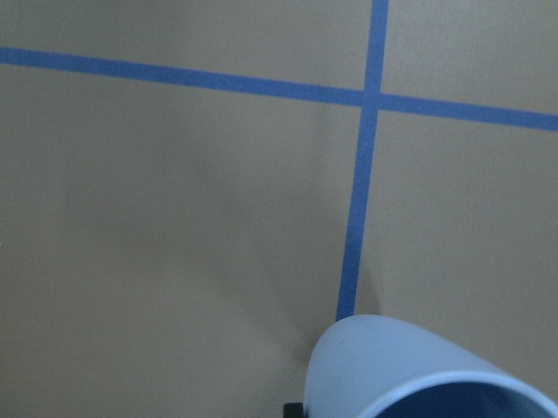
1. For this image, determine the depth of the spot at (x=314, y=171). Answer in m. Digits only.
0.231
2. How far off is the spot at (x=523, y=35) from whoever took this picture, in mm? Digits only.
230
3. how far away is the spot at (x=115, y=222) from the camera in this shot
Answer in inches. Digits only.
9.1
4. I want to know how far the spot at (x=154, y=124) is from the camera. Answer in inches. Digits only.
9.1
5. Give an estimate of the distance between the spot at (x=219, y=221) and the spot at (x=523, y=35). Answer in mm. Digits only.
204
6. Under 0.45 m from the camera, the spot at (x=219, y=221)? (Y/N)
Y
